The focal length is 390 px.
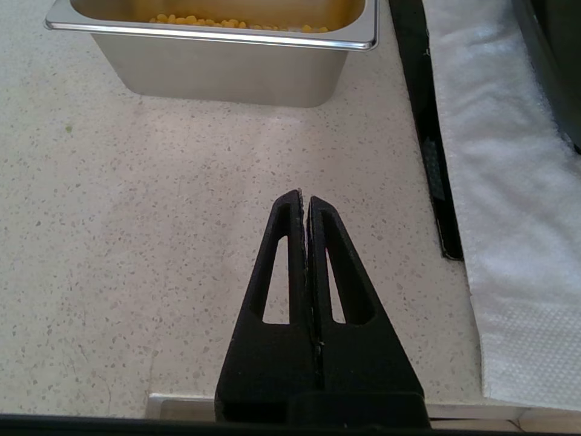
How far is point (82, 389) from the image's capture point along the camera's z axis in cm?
24.1

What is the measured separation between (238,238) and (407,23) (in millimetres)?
301

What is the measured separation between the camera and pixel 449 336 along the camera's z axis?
26.8 centimetres

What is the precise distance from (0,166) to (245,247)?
229 millimetres

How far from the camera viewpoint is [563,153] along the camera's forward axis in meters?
0.337

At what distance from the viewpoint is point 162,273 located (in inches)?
11.05

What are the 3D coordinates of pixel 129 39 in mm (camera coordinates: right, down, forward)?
(-122, -135, 289)

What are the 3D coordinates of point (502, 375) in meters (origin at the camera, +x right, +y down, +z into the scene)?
(0.135, 0.101, 0.257)

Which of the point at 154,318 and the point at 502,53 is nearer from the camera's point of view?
the point at 154,318

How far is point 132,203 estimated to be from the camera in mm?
308

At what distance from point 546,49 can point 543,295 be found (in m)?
0.180

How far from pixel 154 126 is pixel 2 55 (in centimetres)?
20.4

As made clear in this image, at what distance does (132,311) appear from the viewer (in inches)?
10.50

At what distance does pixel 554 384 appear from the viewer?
0.836ft

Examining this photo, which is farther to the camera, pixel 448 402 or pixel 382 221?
pixel 382 221

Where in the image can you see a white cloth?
[527,230]

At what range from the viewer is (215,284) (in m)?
0.278

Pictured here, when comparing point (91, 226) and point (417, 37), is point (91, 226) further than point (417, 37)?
No
